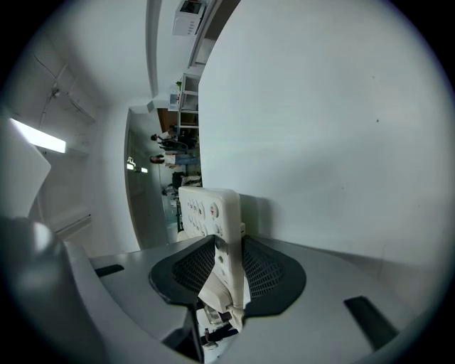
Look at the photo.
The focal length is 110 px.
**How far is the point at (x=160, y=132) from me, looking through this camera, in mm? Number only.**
3724

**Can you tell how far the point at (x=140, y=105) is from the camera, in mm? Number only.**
1774

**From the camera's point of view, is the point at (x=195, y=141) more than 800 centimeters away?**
nope

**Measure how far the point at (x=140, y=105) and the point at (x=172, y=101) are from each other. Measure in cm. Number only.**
83.1

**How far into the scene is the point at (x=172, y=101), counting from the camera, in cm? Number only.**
192.2

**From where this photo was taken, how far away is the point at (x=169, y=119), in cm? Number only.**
316.8

